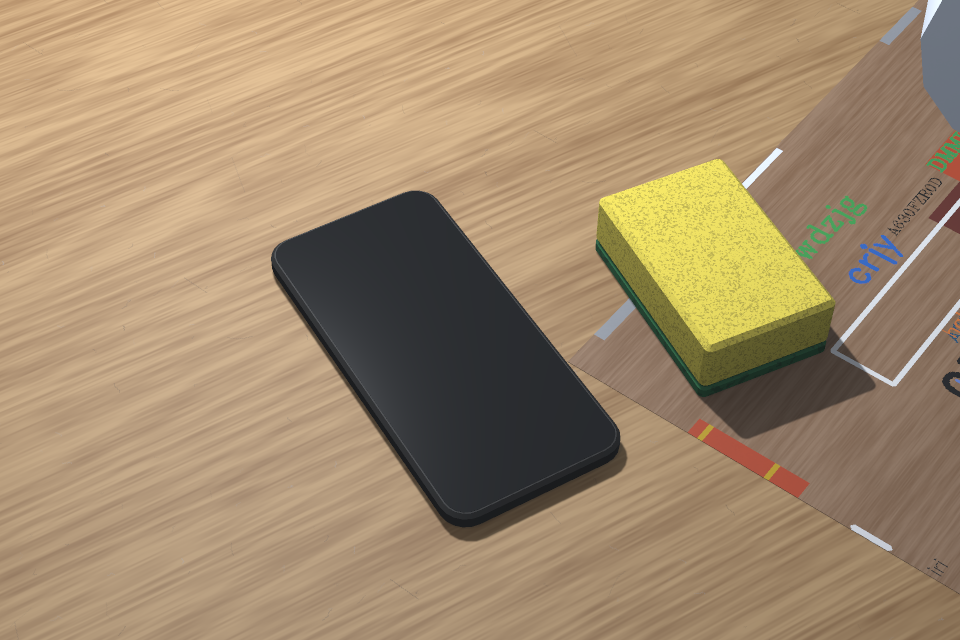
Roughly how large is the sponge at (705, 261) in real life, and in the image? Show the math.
True size ≈ 9.1 cm
Opposite edges: (650, 182), (780, 367)
Apparent size = sqrt((780 - 650)^2 + (367 - 182)^2) = 226 px
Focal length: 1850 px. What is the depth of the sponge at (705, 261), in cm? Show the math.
Distance from the camera = focal length * true size / apparent size = 1850 * 9.1 / 226 = 74.5 cm
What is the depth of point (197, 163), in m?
0.788
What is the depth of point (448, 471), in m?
0.674
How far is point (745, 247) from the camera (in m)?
0.718
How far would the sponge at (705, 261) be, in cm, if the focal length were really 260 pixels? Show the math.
Distance from the camera = focal length * true size / apparent size = 260 * 9.1 / 226 = 10.5 cm
